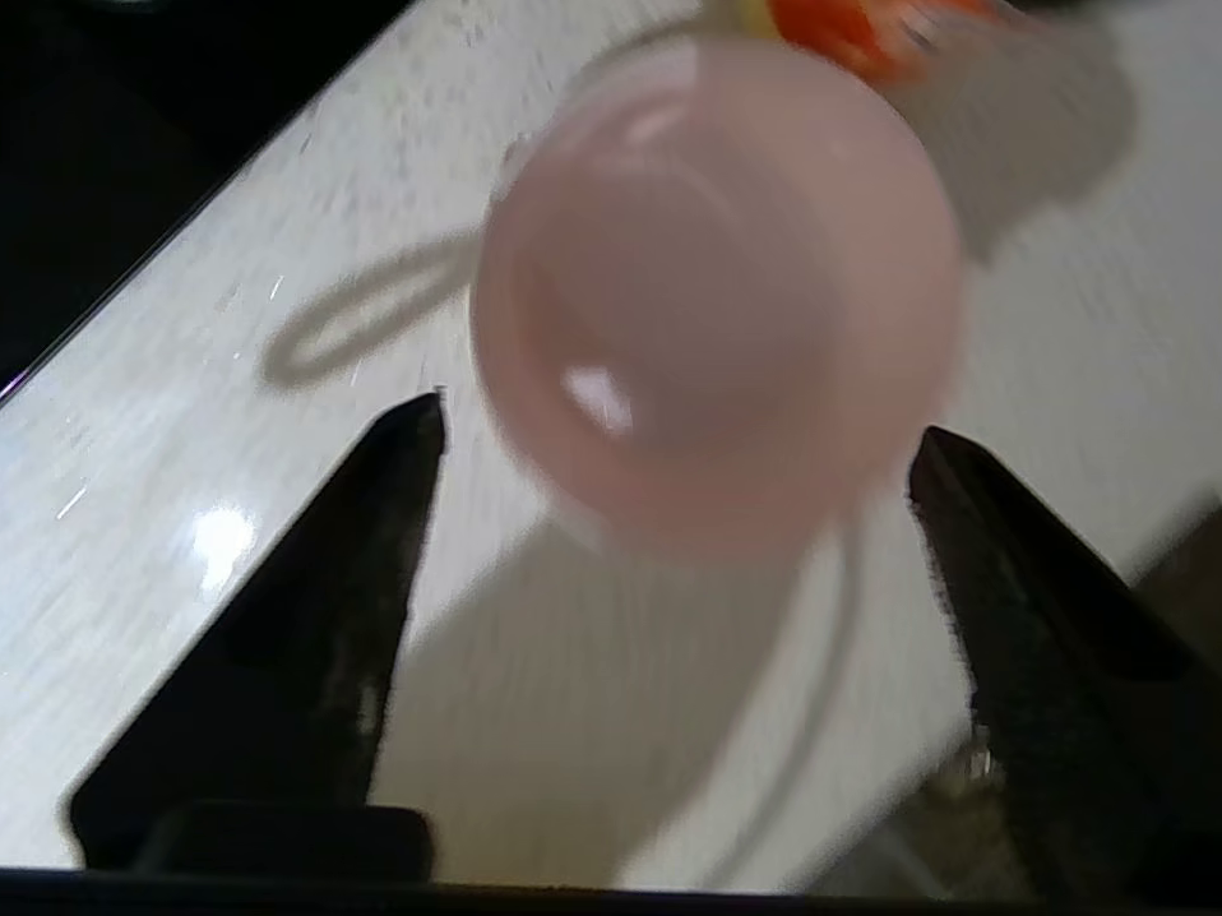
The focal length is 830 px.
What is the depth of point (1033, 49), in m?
0.272
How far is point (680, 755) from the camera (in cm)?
29.8
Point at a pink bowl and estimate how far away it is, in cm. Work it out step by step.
Location: (717, 308)
Edge pixels: (554, 486), (892, 109)
Span in pixels = √((892 − 554)² + (486 − 109)²) = 506 px
Real span ≈ 14.6 cm
Depth = focal length × real span / span in pixels = 830 × 14.6 / 506 = 23.9 cm
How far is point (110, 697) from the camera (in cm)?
24.8
